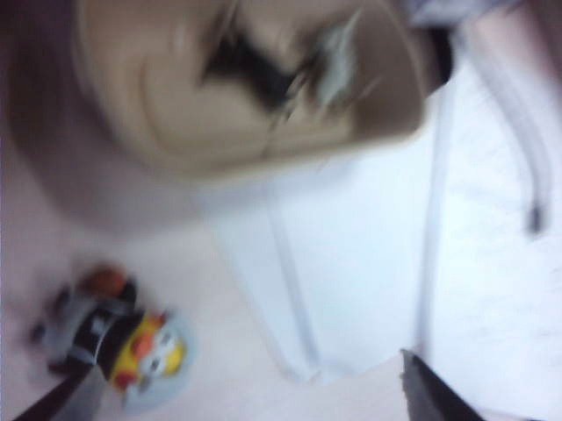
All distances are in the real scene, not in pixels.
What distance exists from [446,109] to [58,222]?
0.947ft

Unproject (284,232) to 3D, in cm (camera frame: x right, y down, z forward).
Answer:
(-0.2, 1.2, 23.2)

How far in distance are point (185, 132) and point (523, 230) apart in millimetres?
291

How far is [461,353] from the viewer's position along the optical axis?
27.5 cm

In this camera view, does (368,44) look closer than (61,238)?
No

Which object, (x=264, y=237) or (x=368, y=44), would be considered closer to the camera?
(x=264, y=237)

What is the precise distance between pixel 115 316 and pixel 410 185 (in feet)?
0.70

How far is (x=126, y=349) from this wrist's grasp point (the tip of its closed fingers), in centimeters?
8.0

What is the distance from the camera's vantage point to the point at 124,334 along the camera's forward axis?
0.16m

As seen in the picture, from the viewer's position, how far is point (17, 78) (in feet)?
0.60

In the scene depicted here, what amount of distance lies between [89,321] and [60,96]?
0.11 metres

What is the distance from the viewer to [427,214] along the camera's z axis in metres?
0.29

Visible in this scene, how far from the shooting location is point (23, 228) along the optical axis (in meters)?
0.17

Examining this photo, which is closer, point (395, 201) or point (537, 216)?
point (395, 201)

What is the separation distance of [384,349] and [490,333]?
0.10 m

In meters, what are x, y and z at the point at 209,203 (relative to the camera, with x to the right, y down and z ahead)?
(-0.042, -0.005, 0.214)

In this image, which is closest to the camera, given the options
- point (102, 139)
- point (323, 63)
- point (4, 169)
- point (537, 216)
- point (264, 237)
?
point (4, 169)

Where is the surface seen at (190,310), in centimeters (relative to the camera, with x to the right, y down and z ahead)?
(-4.9, 4.9, 19.7)

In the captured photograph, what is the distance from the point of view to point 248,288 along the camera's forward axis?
214mm

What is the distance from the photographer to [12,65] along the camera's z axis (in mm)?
184

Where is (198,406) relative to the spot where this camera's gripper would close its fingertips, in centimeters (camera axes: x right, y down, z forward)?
(-3.4, 5.5, 9.5)

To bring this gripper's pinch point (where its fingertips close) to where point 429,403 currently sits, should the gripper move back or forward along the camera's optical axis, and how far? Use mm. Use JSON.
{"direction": "back", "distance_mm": 17}

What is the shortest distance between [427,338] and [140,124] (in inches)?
8.63

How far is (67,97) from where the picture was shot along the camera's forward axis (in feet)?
0.63

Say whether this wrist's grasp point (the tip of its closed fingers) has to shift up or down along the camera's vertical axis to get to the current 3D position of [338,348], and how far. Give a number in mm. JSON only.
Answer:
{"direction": "down", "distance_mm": 42}

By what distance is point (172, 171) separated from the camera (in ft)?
0.52

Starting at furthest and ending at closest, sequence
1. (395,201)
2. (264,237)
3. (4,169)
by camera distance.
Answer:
(395,201) > (264,237) > (4,169)
